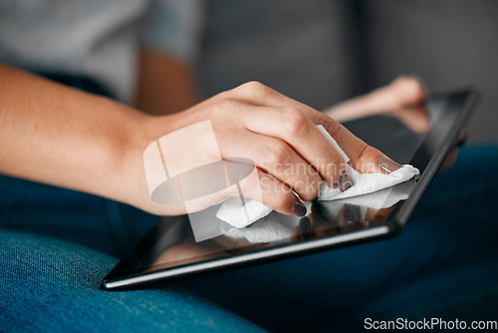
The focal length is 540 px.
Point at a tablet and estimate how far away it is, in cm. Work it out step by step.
Position in the image: (323, 217)
Edges: (108, 289), (475, 98)
Size in the image = sqrt((475 - 108)**2 + (289 - 98)**2) = 414 px
Actual size ~ 26.0 cm
Distance = focal length * actual size / size in the image = 540 * 26.0 / 414 = 33.9 cm
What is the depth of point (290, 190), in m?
0.338
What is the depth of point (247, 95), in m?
0.363
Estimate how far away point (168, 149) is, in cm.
36.1
